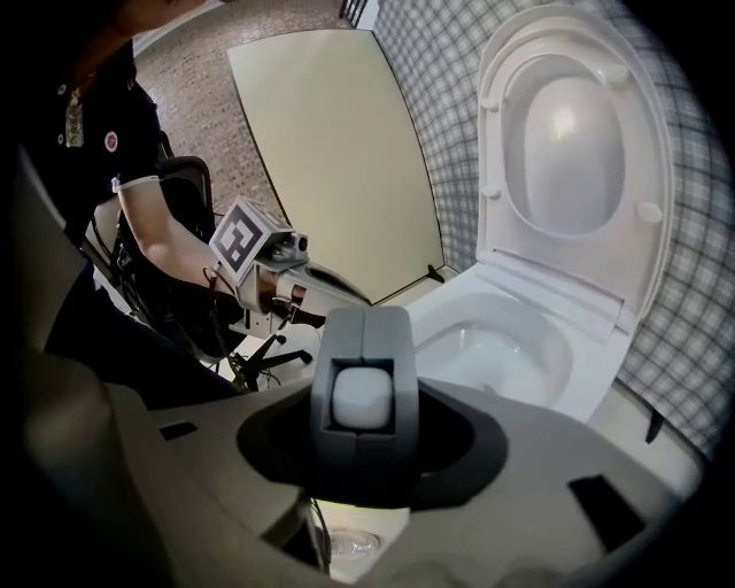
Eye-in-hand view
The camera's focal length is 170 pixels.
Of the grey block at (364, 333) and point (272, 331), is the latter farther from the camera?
Yes
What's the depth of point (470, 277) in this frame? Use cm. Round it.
39 cm
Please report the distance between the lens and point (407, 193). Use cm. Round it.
96 cm
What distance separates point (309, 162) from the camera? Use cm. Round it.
72 cm
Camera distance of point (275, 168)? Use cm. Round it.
67 cm
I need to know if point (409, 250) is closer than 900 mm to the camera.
No
